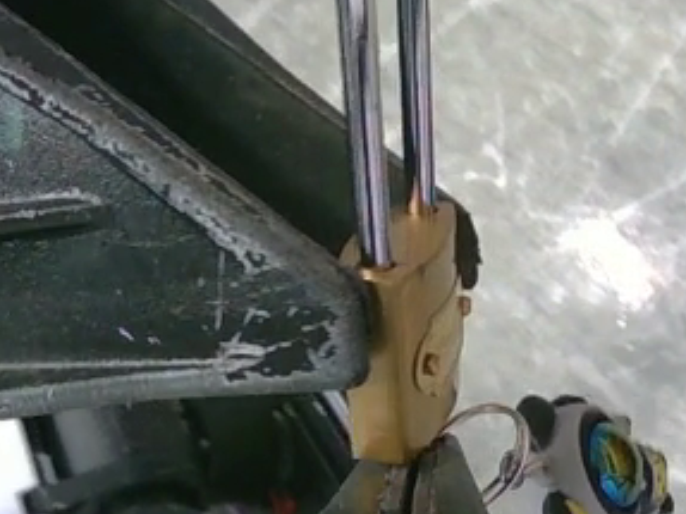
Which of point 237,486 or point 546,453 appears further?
point 237,486

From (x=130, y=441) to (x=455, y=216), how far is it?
322mm

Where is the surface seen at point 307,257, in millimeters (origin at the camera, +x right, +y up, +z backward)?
(-4, 0, -114)

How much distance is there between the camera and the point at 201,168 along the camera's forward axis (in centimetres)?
11.7

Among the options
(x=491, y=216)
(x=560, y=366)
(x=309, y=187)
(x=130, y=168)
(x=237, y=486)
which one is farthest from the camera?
(x=237, y=486)

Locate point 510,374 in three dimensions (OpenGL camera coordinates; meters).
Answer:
(0.080, -0.056, -0.438)

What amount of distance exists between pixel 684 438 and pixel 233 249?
1.026 ft

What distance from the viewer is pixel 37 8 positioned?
0.492ft

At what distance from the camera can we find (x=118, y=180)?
0.390 ft

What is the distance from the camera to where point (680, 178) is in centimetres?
38.9

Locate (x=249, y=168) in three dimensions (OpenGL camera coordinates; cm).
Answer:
(-1.3, 1.3, -14.2)

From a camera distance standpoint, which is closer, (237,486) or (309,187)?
(309,187)

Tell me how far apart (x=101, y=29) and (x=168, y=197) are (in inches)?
1.75

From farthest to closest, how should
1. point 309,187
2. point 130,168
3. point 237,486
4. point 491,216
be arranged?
point 237,486
point 491,216
point 309,187
point 130,168

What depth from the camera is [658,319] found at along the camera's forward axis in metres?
0.389

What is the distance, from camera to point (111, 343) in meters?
0.126

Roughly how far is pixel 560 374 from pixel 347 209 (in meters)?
0.303

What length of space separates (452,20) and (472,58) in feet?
0.080

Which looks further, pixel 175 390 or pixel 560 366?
pixel 560 366

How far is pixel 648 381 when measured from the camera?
0.389 metres

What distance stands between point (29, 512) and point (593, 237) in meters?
0.271

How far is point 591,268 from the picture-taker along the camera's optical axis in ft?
1.356

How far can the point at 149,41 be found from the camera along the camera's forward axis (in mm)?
147
